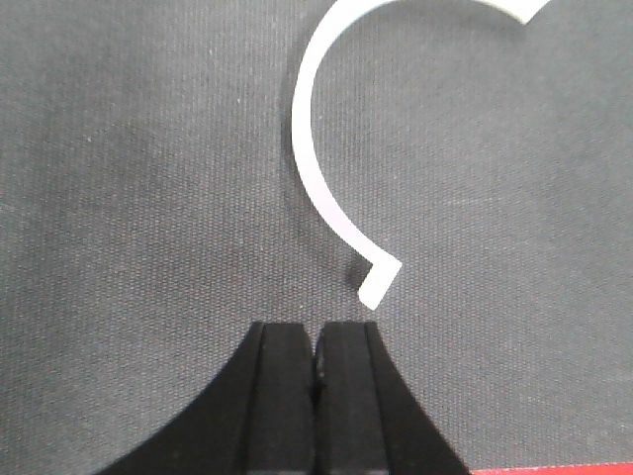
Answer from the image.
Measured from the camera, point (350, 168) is 24.4cm away.
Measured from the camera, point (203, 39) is 23.7cm away.
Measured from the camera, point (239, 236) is 23.3cm away.
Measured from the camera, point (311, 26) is 24.5cm away.
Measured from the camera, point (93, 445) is 21.7cm away.
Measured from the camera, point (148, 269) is 22.6cm away.
